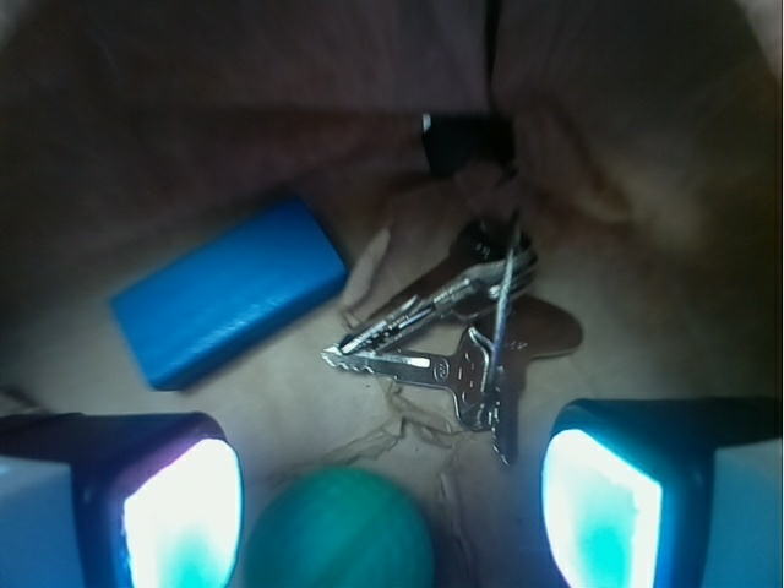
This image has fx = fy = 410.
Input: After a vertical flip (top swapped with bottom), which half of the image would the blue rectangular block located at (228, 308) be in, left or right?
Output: left
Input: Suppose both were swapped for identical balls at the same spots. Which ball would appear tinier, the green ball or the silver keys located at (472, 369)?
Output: the silver keys
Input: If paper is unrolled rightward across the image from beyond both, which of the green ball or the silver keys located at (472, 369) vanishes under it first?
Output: the green ball
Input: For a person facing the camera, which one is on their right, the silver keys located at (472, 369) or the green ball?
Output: the green ball
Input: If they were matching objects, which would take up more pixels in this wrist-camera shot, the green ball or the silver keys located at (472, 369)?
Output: the green ball
